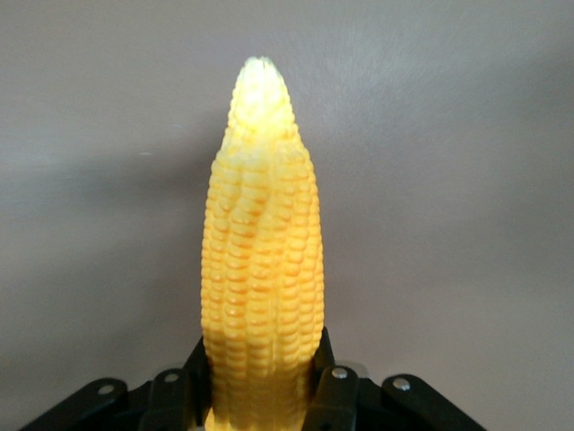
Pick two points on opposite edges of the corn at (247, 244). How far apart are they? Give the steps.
Physical size ≈ 4.1 cm
Opposite edges: (203, 244), (321, 244)
Size in the image = 321 - 203 = 118 px
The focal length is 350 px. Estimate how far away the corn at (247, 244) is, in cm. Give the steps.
Distance from the camera = focal length · physical size / size in the image = 350 · 4.1 / 118 = 12.2 cm
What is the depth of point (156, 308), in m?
0.215
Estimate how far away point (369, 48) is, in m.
0.182
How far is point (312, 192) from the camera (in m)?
0.117
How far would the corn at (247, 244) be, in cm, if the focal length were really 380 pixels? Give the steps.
Distance from the camera = focal length · physical size / size in the image = 380 · 4.1 / 118 = 13.2 cm
